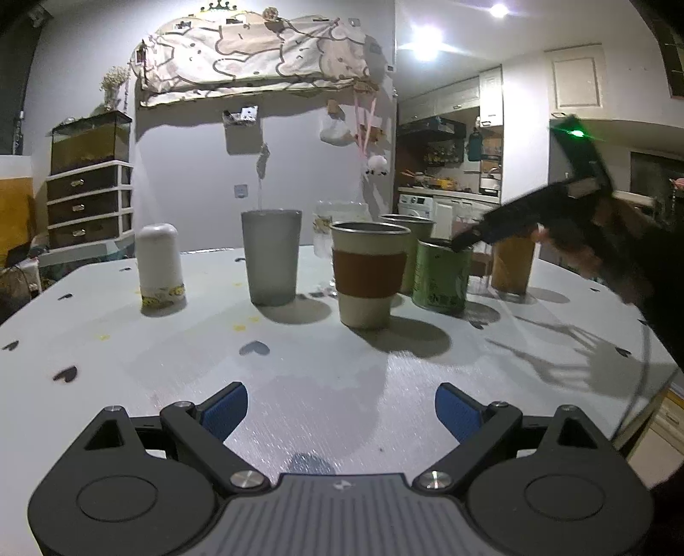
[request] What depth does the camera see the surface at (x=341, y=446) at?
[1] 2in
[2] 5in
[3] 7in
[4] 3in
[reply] 3
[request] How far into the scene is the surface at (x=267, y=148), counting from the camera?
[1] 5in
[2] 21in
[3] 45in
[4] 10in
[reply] 3
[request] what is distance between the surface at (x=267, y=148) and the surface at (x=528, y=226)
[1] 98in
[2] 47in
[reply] 2
